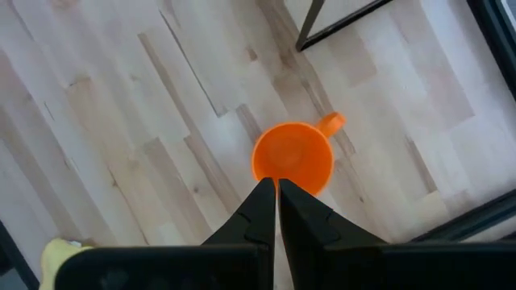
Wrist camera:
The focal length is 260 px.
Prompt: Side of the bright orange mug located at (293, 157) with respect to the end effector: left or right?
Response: right

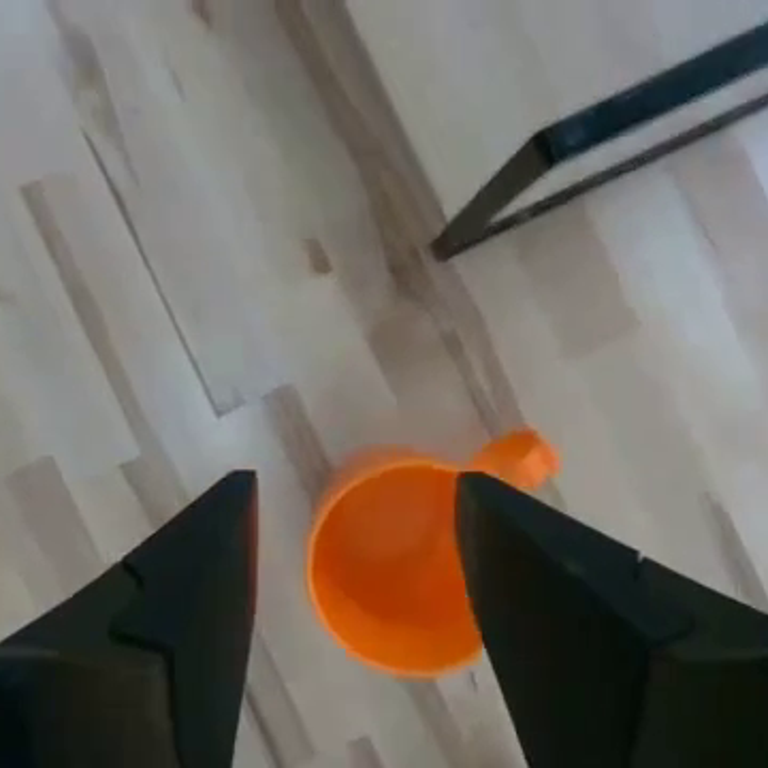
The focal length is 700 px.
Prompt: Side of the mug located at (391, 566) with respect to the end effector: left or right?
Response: right

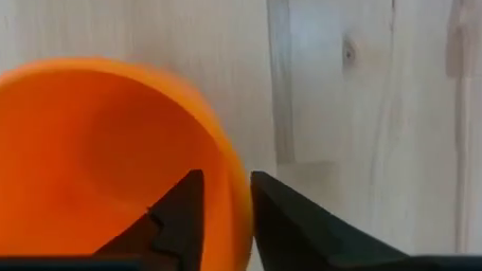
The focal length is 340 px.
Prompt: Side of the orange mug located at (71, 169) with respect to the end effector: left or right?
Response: left

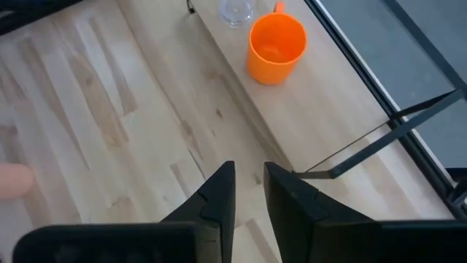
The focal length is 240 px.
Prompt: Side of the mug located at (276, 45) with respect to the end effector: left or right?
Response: right

